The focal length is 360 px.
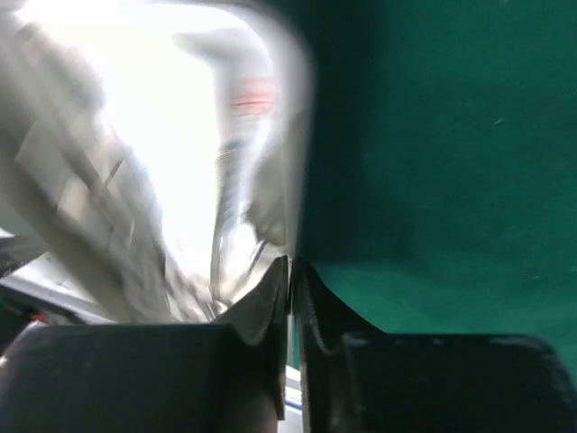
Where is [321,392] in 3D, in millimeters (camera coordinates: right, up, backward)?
(4, -28, -57)

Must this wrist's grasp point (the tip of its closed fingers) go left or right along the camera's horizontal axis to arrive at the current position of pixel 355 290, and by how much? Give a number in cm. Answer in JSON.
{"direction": "right", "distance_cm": 2.9}

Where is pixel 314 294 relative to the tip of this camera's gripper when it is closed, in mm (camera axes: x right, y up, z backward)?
(7, -3, 49)

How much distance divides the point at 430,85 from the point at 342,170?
3.7cm

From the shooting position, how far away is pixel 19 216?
0.537 feet

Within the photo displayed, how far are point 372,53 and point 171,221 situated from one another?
0.112 metres

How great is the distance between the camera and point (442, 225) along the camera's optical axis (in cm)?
11.4

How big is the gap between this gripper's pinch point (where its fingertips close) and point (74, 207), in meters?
0.102

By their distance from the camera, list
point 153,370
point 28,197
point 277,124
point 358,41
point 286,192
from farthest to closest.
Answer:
point 28,197, point 286,192, point 277,124, point 358,41, point 153,370

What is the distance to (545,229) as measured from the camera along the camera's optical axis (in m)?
0.101

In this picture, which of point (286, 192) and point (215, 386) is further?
point (286, 192)

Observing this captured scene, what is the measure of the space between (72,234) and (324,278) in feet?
0.400

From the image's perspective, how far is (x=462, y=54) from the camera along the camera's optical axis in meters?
0.074

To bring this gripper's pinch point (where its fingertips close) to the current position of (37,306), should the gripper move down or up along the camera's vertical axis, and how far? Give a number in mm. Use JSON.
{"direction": "down", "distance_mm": 88}

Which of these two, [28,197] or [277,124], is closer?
[277,124]

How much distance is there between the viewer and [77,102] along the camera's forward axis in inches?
4.61

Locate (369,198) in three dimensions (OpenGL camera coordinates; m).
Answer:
(0.024, 0.008, -0.115)

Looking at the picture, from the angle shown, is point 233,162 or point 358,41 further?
point 233,162

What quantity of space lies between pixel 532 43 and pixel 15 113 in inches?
6.21

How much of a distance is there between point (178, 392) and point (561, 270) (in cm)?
12.4

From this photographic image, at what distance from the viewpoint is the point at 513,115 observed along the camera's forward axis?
0.263 feet

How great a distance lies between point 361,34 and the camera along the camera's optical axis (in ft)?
0.255

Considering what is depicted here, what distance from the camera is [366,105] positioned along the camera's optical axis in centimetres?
9.1

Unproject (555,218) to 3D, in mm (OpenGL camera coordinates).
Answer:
(72, 1, -97)

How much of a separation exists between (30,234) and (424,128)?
0.184 meters

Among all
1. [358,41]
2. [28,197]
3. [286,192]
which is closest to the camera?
[358,41]

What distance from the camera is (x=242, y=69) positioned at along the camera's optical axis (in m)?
0.093
